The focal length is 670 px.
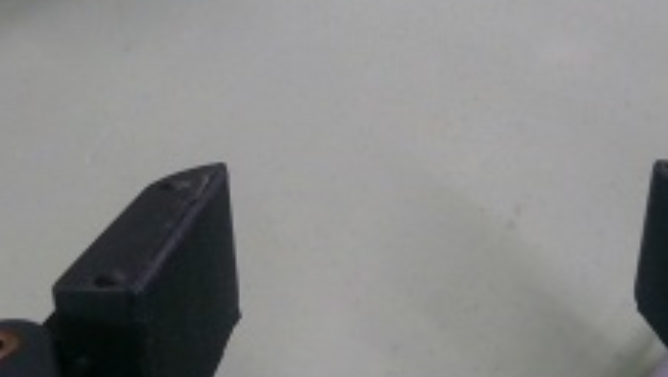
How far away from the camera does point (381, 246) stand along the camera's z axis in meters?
0.16

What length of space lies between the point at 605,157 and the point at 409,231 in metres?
0.05

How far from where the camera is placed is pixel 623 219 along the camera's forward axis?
0.14 metres

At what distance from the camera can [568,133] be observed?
0.16 meters

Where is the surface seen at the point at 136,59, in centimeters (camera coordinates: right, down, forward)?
(-6.9, -4.5, 24.4)

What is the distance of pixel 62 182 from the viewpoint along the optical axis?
222mm

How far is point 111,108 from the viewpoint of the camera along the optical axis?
0.23 meters

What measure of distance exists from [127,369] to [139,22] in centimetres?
20.5

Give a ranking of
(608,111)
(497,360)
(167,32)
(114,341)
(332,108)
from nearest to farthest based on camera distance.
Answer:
1. (114,341)
2. (497,360)
3. (608,111)
4. (332,108)
5. (167,32)

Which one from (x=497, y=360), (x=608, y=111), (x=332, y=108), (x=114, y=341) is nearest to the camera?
(x=114, y=341)

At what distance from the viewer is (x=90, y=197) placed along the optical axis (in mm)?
213

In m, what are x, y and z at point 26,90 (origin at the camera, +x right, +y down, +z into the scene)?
(-0.114, -0.036, 0.260)

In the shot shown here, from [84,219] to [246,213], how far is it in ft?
0.19

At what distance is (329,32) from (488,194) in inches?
3.28

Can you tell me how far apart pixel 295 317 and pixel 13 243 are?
106 millimetres

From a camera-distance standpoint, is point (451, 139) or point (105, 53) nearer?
point (451, 139)

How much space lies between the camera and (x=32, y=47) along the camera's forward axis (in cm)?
27.4

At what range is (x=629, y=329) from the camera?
0.13 m

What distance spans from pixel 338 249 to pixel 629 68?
8.5 centimetres

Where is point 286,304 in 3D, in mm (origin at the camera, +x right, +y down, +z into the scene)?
(-11, 29, 163)

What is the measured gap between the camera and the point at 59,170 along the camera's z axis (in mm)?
226

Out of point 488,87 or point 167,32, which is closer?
point 488,87

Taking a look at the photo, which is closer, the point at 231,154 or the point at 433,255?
the point at 433,255
